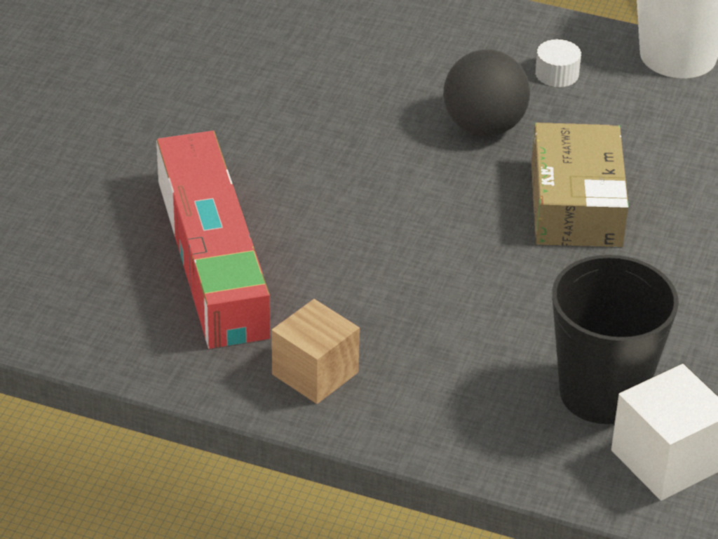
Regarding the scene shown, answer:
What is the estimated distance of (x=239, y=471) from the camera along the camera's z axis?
250.3cm

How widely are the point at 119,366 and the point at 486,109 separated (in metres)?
0.355

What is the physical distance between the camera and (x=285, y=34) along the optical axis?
1796mm

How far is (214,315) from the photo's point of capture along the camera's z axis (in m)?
1.498

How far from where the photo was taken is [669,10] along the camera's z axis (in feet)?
5.611

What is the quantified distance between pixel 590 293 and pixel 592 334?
0.074 meters

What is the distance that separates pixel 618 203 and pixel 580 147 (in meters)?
0.069

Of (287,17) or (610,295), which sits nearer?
(610,295)

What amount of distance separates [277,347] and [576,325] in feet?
0.678

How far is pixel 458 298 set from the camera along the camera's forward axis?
156.2 centimetres

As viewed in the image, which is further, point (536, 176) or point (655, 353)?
point (536, 176)

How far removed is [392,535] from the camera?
2436 mm

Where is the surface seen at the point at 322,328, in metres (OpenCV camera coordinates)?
(-0.025, 0.040, 1.475)

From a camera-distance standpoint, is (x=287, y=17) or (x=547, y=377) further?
(x=287, y=17)

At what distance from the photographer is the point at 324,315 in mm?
1484

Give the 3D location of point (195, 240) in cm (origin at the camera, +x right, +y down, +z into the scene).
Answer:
(-11.5, -2.0, 153.8)

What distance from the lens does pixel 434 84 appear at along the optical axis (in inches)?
68.85
